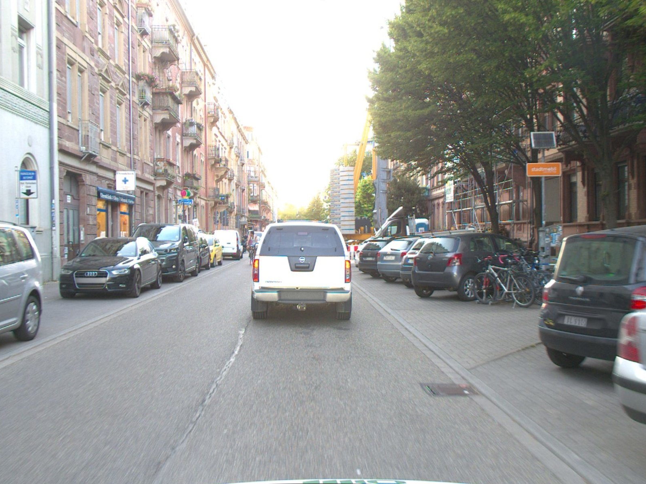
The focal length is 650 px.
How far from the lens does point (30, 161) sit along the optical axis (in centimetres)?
1946

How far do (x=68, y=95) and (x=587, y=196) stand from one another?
67.1 ft

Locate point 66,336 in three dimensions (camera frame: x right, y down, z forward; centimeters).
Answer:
(-383, 134, 972)

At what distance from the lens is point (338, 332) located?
1058 cm

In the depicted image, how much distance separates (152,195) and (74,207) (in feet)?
37.0

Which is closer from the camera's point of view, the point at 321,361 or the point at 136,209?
the point at 321,361

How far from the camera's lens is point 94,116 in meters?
24.8

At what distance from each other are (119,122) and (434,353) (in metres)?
24.4

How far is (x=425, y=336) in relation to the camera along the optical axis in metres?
10.1

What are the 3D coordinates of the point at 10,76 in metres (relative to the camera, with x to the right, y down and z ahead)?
(-8.55, -4.30, 17.75)

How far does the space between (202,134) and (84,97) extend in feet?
78.5

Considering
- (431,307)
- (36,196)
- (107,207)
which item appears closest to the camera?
(431,307)

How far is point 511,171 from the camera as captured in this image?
113 ft

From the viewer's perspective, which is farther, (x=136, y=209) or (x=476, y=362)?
(x=136, y=209)

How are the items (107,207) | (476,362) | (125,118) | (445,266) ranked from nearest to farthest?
1. (476,362)
2. (445,266)
3. (107,207)
4. (125,118)

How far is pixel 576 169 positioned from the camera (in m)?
28.5

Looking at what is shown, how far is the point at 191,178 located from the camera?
47.4 m

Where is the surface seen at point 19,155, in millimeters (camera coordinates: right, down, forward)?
(-8544, -2310, 18289)

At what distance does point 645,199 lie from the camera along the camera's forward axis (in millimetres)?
22902

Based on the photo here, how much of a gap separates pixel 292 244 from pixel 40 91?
38.9 feet

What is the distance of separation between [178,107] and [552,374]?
1340 inches

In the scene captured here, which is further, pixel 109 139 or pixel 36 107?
pixel 109 139

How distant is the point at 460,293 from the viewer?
49.6 feet
